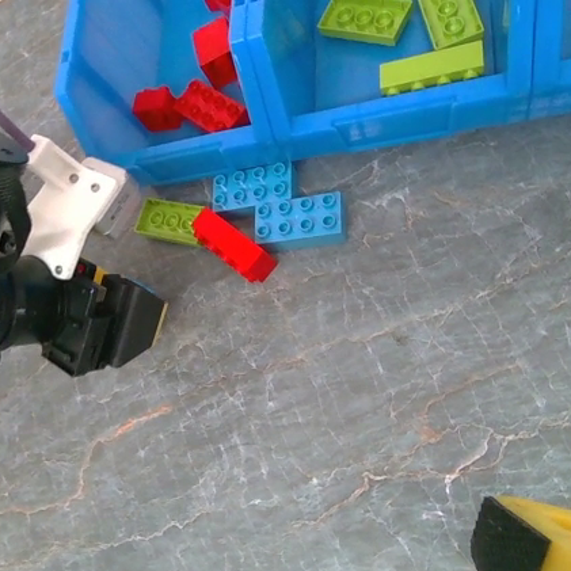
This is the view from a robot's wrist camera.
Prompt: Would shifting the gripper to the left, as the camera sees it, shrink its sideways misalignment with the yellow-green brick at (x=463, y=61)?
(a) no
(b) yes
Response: (a) no

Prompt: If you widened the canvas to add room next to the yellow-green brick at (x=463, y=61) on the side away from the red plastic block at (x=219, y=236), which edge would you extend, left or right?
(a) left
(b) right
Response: (b) right

